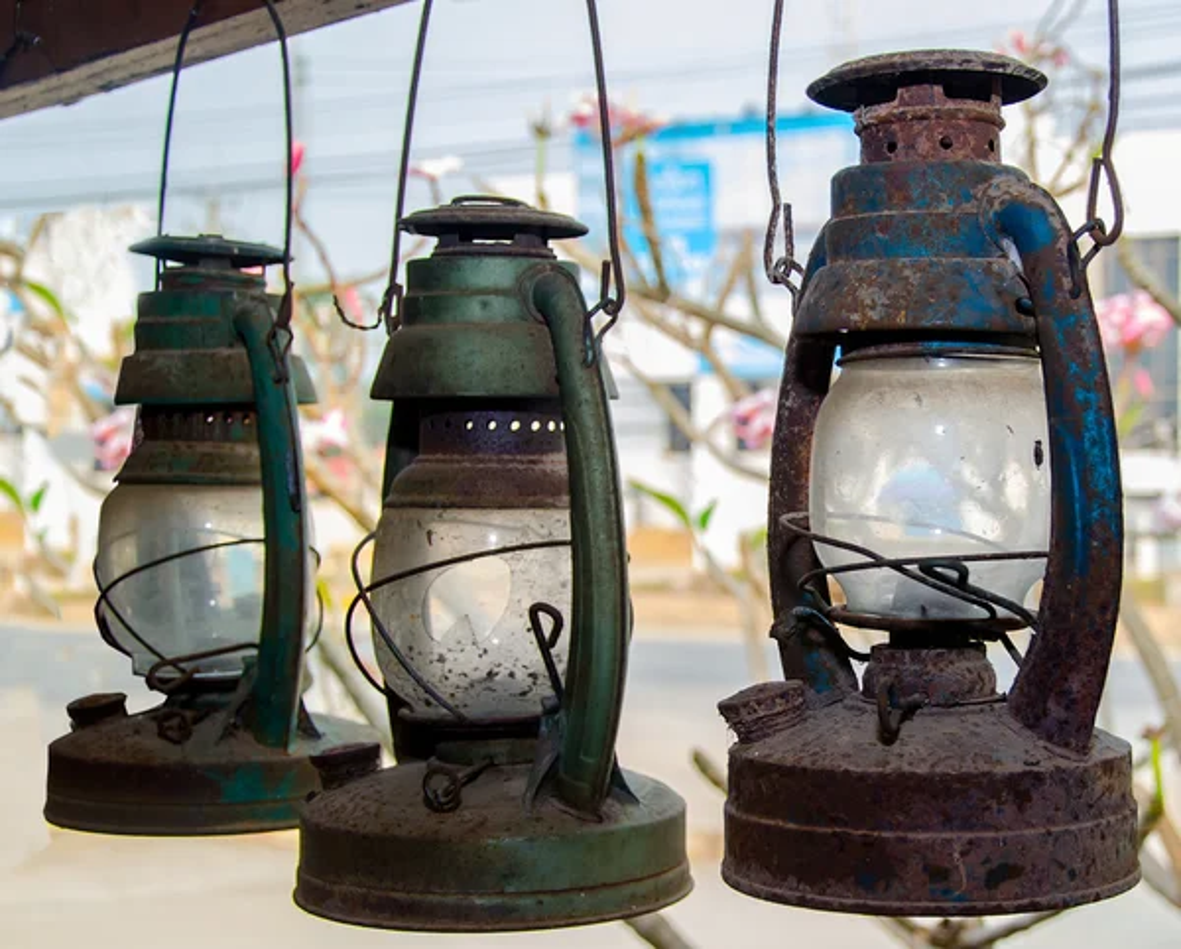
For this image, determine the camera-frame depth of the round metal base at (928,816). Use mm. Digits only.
835

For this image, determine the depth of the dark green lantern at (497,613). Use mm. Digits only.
987

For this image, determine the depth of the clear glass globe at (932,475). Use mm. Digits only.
864

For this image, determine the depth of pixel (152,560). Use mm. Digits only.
1181

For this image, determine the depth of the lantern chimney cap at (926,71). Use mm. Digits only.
872

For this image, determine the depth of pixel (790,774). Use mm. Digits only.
857

